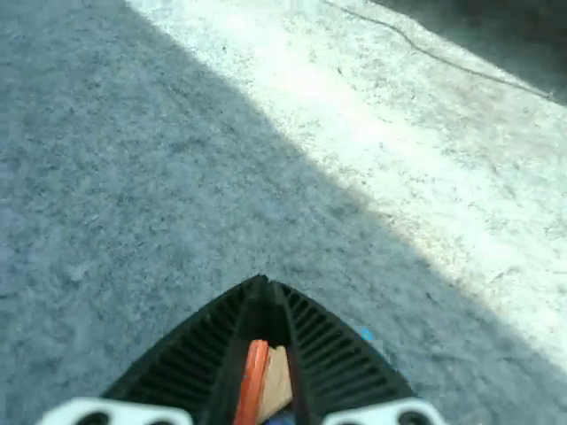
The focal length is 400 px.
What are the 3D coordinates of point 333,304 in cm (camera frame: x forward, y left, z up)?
(16.3, -1.6, -3.7)

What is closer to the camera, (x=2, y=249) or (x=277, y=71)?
(x=2, y=249)

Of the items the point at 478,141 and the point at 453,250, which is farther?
the point at 478,141

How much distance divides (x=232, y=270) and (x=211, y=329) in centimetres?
7.0

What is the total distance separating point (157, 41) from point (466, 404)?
0.883 feet

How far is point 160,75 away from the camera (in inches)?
9.72

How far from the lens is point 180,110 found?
0.229 meters

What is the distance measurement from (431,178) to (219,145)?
0.111 meters

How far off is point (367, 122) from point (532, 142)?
0.089m

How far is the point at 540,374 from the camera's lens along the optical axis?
14.9 centimetres

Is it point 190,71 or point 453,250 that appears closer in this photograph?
point 453,250

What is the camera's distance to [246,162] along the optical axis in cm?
20.5

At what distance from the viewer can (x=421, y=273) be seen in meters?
0.172

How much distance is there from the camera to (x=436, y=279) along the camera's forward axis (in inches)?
6.72

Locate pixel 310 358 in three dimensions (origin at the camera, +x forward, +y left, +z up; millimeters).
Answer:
(93, -4, -34)

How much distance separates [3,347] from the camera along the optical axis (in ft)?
0.493

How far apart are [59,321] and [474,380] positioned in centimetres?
15.9

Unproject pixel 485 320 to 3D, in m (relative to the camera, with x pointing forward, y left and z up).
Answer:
(0.161, -0.076, -0.043)

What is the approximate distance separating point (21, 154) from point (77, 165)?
0.104 ft

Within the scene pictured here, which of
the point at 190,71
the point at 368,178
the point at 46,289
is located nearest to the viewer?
the point at 46,289

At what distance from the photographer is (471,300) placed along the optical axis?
0.165 meters

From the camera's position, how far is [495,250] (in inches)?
7.06

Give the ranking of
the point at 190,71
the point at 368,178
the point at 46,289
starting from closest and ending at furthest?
the point at 46,289, the point at 368,178, the point at 190,71
